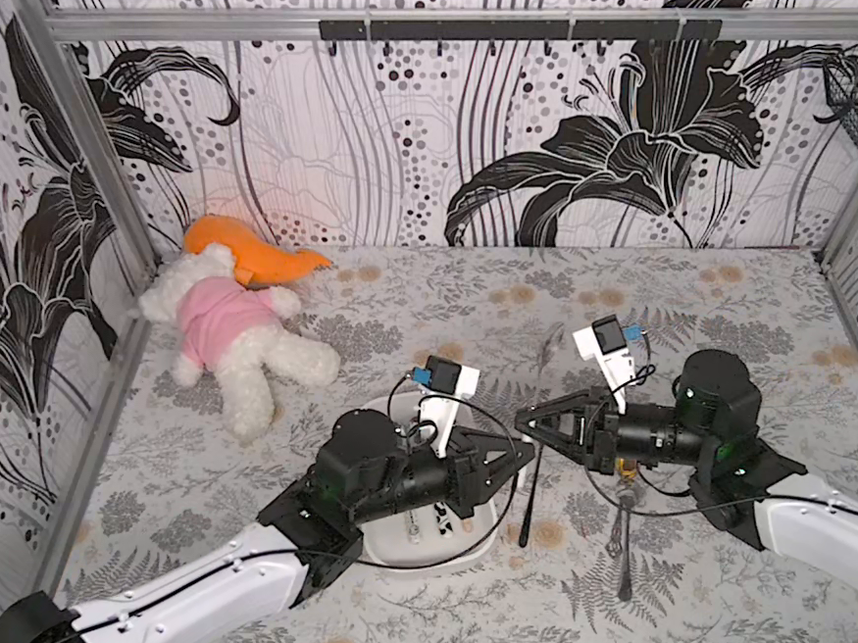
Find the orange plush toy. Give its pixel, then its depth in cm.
(259, 264), 116.0 cm
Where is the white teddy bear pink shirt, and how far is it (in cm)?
(232, 328), 103.0 cm
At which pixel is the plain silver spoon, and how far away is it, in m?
(628, 495), 0.949 m
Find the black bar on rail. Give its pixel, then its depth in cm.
(346, 31), 93.7 cm
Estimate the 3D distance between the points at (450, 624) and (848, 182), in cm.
93.3
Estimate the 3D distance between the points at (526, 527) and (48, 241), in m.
0.76
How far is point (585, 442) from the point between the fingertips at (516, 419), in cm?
7.8
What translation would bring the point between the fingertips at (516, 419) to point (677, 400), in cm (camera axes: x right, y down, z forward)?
14.4, -2.7, -7.2
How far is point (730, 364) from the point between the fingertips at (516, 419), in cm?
21.7
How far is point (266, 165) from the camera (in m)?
1.14
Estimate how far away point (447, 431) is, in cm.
68.6
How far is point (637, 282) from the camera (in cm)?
119.8
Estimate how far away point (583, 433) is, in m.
0.70
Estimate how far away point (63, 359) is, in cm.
102.3
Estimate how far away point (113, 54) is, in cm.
98.3
